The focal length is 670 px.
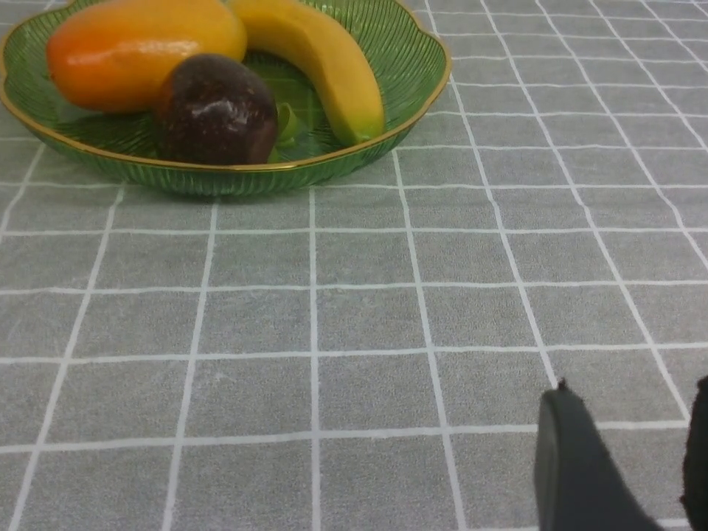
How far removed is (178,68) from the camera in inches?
13.17

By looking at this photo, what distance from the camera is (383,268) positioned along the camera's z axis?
12.27 inches

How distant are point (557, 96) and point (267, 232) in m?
0.231

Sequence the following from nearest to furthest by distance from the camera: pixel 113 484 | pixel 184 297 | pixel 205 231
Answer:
pixel 113 484, pixel 184 297, pixel 205 231

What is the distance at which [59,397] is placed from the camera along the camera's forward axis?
0.254 metres

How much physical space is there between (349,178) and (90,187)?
13.3 cm

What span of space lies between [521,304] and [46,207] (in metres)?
0.233

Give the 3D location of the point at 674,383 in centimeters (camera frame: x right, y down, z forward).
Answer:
(12.9, 4.8, 26.6)

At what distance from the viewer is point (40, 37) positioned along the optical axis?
39.2 centimetres

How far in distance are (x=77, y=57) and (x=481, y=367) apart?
260 mm

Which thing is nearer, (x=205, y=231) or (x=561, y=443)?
(x=561, y=443)

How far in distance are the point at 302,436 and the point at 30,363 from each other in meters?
0.111

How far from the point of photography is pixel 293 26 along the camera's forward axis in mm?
413

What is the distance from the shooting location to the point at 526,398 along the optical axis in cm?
25.9

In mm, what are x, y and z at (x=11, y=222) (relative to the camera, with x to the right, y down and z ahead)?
(-163, -20, 326)

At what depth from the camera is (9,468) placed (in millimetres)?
231

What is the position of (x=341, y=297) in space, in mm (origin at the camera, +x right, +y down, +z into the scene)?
(-6, 14, 297)

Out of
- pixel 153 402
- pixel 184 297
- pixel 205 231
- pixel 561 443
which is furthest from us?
pixel 205 231

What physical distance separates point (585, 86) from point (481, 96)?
7.7 centimetres

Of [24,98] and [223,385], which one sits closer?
[223,385]

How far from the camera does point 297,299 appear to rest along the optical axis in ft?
0.968

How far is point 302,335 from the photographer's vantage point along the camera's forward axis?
28.0 centimetres

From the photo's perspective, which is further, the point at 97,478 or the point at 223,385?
the point at 223,385
